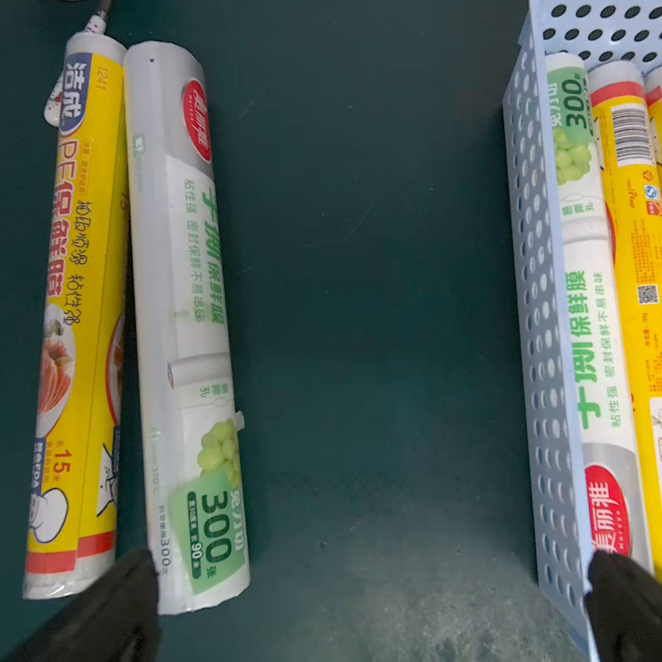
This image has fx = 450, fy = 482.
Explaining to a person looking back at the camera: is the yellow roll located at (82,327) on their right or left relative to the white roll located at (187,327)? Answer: right
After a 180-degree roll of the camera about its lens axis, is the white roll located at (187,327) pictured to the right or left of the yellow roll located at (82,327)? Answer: left
